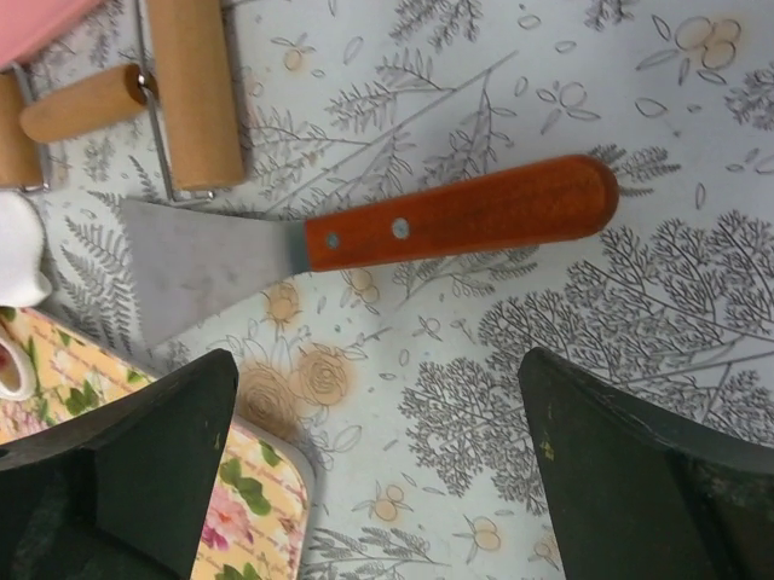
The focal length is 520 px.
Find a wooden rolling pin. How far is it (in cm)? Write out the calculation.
Pixel: (191, 57)
Endpoints: (161, 97), (231, 87)
Apparent span = √((231 - 161)² + (97 - 87)²) = 71 px
Actual span ≈ 2.9 cm
Depth = focal length × actual span / apparent span = 520 × 2.9 / 71 = 21.2 cm
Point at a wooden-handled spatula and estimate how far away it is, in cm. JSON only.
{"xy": [209, 259], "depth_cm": 26.2}
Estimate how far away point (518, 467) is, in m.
0.205
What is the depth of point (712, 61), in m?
0.153
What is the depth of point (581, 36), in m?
0.168
